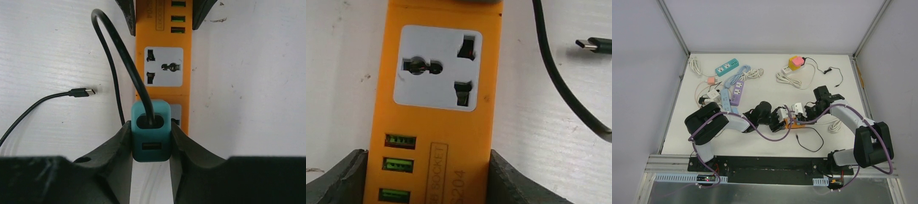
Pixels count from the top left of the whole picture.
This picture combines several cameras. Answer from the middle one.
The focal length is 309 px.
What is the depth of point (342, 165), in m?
0.111
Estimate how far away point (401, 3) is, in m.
0.128
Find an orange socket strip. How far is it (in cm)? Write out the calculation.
Location: (438, 129)
Endpoints: (376, 97), (494, 109)
Apparent size = √((494 - 376)² + (109 - 97)²) = 119 px
Actual size ≈ 4.8 cm
Distance from the camera = focal length · actual size / apparent size = 309 · 4.8 / 119 = 12.5 cm
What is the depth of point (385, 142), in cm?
12.4
